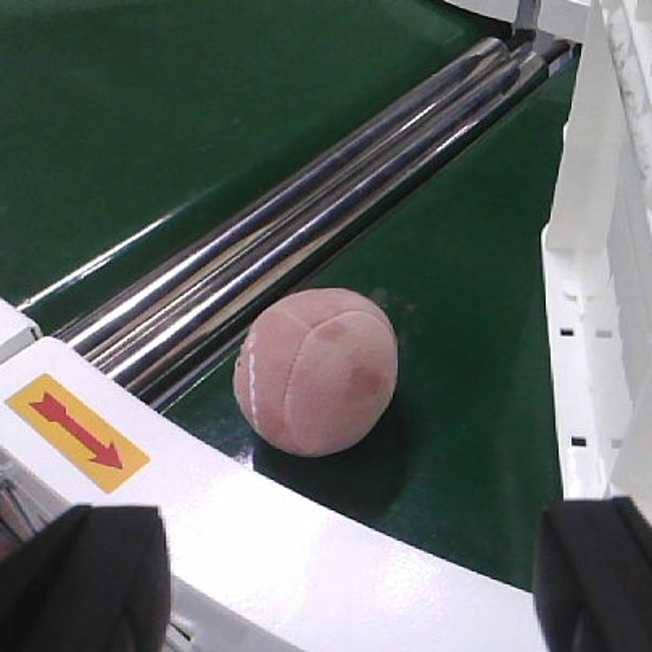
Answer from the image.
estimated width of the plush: 7.9 cm.
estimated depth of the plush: 36.5 cm.
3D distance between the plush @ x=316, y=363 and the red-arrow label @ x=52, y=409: 13.7 cm.
